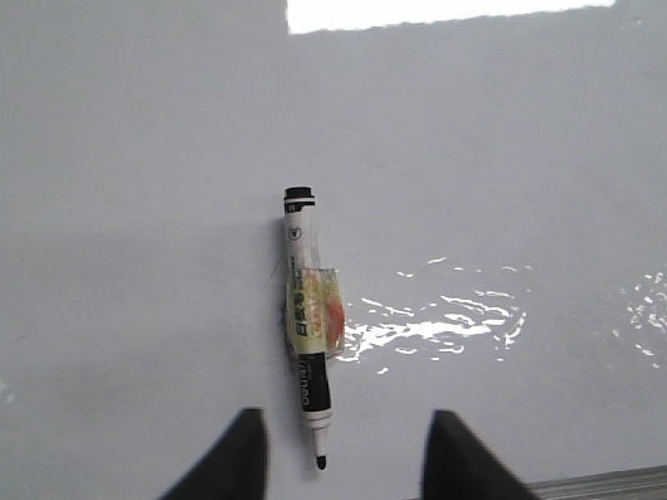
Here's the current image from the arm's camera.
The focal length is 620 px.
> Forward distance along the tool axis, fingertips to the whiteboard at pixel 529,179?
9.2in.
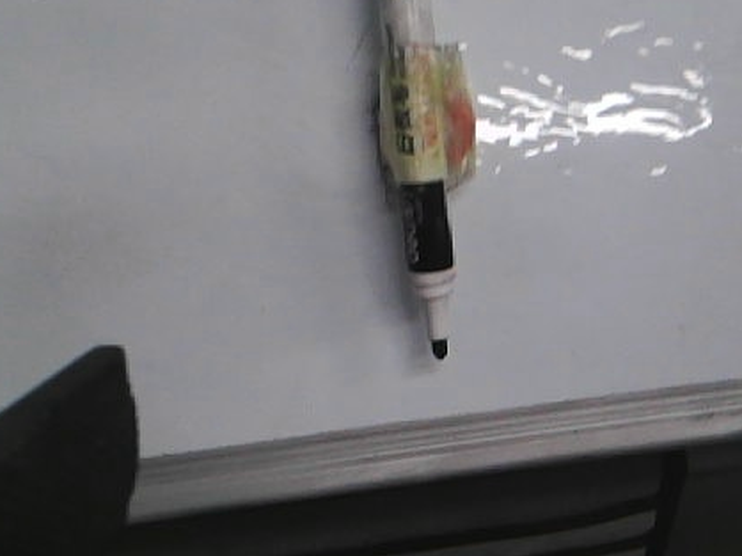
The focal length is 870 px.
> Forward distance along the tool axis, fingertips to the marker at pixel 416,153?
5.5in.
